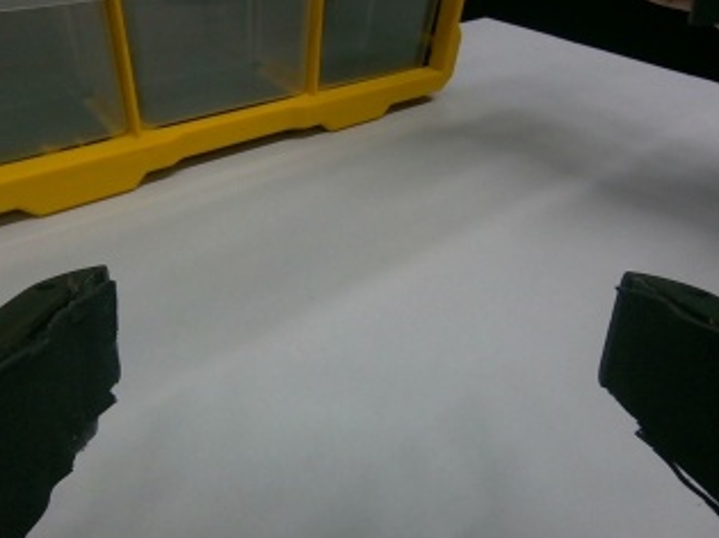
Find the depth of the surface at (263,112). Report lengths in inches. 11.6 inches from the camera.
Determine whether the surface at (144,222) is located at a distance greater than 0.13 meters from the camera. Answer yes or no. Yes.
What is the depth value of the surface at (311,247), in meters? 0.238 meters or so.
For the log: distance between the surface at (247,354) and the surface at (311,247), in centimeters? About 7.3 centimeters, straight-line.
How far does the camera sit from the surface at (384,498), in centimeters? It's about 14.9 centimeters away.
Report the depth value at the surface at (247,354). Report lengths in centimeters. Around 18.2 centimeters.
